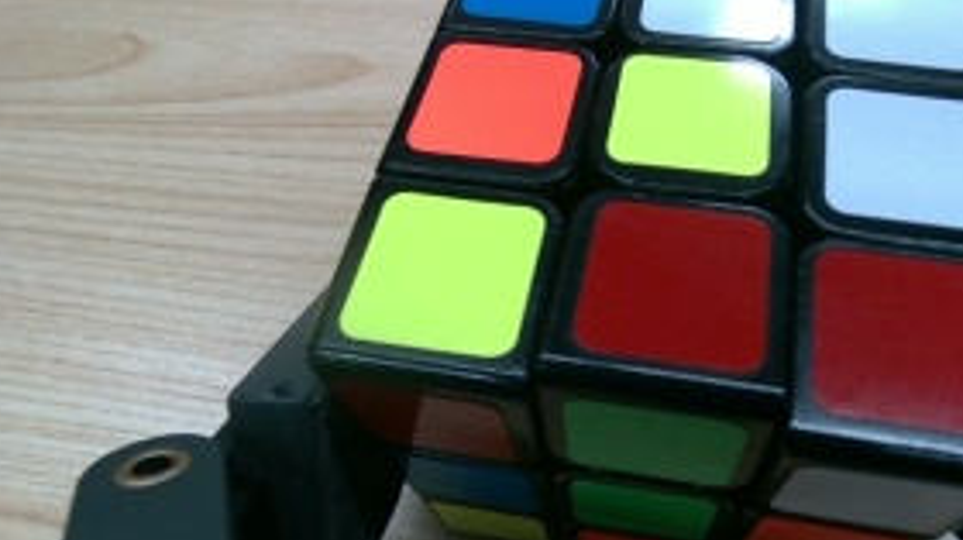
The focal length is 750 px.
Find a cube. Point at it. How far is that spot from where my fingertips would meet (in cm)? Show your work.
Where the fingertips would meet: at (648, 308), depth: about 11.2 cm
Cube: at (421, 338), depth: about 5.5 cm
Ahead = object depth - fingertip depth = 5.5 - 11.2 = -5.7 cm
Right of the fingertips: about -2.1 cm
Down from the fingertips: about -0.1 cm
Straight-line distance = sqrt(ahead^2 + right^2 + down^2) = sqrt((-5.7)^2 + (-2.1)^2 + (-0.1)^2) = 6.1 cm
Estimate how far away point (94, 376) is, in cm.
12.0
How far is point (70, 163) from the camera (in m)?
0.14
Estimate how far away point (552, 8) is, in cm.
7.3
